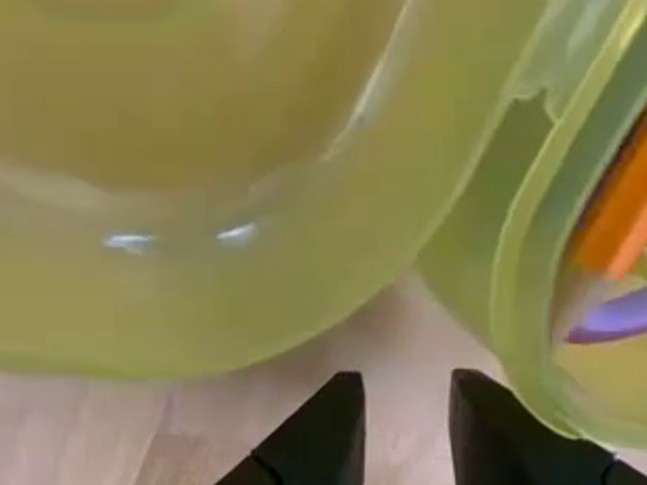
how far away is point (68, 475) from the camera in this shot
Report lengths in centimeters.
It's about 10.7 cm away.

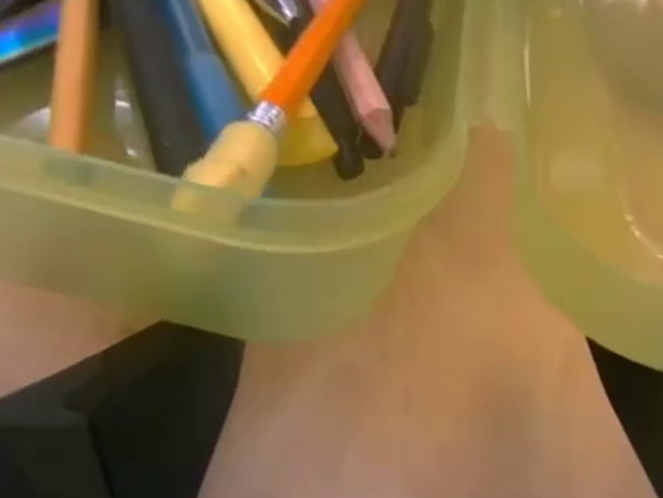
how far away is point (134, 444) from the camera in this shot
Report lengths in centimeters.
It's about 7.1 cm away.

